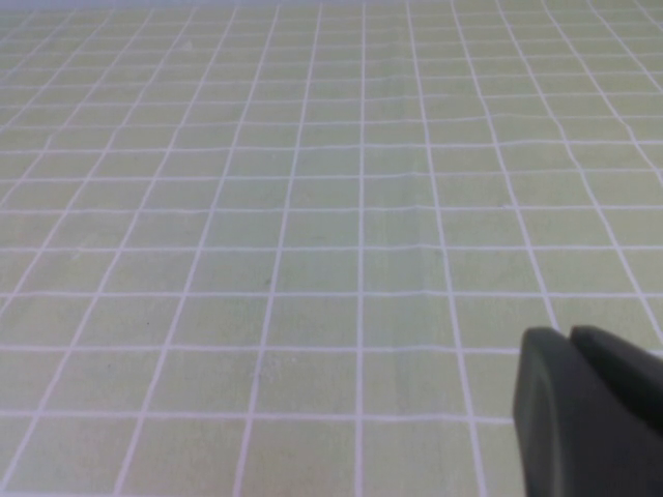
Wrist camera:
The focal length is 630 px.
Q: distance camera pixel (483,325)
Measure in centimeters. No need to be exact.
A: 34 cm
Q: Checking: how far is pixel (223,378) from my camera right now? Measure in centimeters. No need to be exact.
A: 32 cm
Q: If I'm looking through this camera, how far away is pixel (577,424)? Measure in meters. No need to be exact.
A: 0.08 m
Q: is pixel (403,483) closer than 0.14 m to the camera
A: nope
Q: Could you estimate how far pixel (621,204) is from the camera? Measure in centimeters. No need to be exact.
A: 42 cm
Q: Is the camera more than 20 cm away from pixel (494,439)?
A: yep
